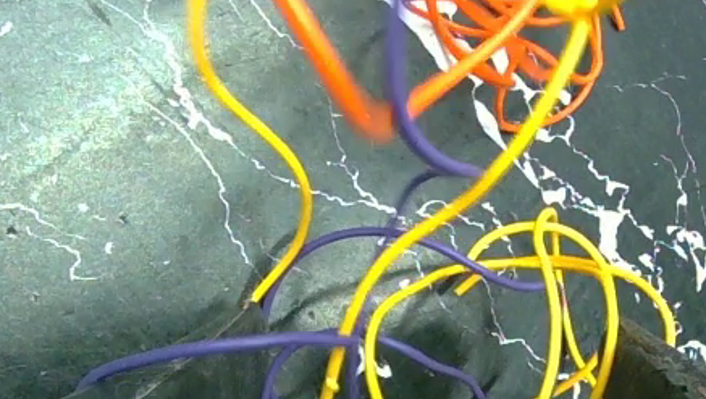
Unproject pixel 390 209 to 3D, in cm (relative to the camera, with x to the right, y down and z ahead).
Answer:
(0.9, 0.2, 17.0)

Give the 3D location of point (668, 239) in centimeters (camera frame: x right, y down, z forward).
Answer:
(9.5, 1.2, 20.0)

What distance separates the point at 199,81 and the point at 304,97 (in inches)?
0.92

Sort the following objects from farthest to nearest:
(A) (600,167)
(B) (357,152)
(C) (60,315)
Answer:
(A) (600,167)
(B) (357,152)
(C) (60,315)

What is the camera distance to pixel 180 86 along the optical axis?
0.16 m

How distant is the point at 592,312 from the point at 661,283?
0.03 m

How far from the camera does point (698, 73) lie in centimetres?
21.3

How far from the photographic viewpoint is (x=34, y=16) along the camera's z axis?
149mm

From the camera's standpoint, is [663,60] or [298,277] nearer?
[298,277]

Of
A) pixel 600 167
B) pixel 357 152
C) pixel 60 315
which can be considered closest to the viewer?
pixel 60 315

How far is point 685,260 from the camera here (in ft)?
0.66

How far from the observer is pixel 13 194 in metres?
0.14

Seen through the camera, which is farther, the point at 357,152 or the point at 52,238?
the point at 357,152

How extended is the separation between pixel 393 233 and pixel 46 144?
0.08m

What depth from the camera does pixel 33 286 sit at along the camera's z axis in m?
0.14

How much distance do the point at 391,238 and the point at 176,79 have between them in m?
0.06

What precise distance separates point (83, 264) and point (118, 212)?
0.041 feet

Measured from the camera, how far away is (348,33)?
172mm

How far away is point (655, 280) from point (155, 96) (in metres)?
0.14

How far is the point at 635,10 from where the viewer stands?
0.21 meters

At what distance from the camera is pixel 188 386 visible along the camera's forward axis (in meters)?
0.11

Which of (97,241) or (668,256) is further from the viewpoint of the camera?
(668,256)

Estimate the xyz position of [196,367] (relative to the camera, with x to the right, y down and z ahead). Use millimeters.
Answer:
(-25, 27, 114)
